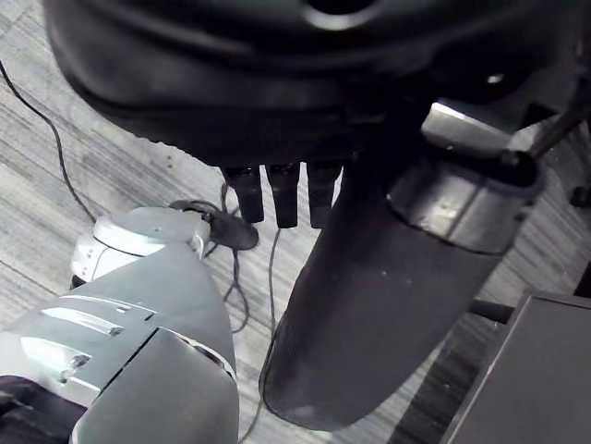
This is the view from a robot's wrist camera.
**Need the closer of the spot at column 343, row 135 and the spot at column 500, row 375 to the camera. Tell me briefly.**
That would be the spot at column 343, row 135.

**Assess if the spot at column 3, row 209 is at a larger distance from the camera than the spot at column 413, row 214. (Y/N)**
Y

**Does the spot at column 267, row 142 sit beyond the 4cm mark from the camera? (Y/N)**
Y

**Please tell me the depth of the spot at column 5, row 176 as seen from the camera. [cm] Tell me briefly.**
Close to 54.9cm.

